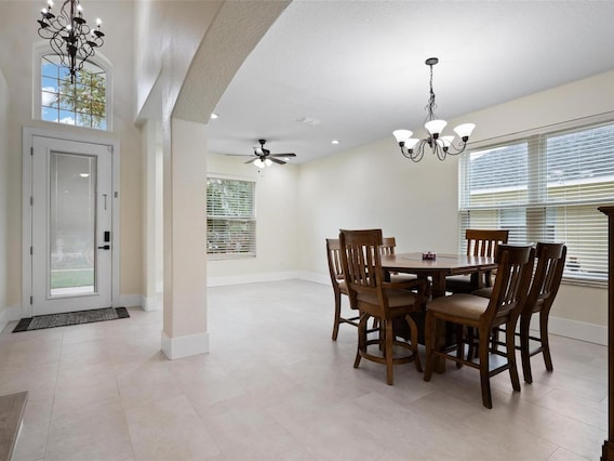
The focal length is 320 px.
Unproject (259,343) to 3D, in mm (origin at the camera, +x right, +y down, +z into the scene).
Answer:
(-462, 1120, 3233)

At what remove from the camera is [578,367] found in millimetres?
2604

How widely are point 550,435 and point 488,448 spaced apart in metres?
0.41

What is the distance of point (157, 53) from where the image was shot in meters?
3.34

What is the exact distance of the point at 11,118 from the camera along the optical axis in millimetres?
4029

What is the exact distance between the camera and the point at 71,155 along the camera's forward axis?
445 centimetres

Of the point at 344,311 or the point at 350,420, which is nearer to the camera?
the point at 350,420

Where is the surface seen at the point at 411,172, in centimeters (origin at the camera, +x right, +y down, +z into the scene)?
(165, -91, 507)

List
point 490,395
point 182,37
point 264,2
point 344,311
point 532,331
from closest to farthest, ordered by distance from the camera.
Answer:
point 264,2 → point 490,395 → point 182,37 → point 532,331 → point 344,311

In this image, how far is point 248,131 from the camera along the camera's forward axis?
5153 mm

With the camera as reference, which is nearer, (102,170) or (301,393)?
(301,393)

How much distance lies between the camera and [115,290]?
4709mm

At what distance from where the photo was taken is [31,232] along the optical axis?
13.7 ft

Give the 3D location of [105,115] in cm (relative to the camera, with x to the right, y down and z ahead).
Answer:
(-288, -165, 473)

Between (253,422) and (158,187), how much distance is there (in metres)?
4.76

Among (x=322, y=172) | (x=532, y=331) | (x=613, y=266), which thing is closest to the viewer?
(x=613, y=266)

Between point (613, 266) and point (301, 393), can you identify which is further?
point (301, 393)

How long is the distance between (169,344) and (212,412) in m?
1.08

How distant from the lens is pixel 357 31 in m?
2.57

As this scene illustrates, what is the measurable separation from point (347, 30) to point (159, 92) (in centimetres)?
220

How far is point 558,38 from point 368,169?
11.4 feet

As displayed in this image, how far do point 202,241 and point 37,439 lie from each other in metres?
1.70

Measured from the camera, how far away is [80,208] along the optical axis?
14.8 ft
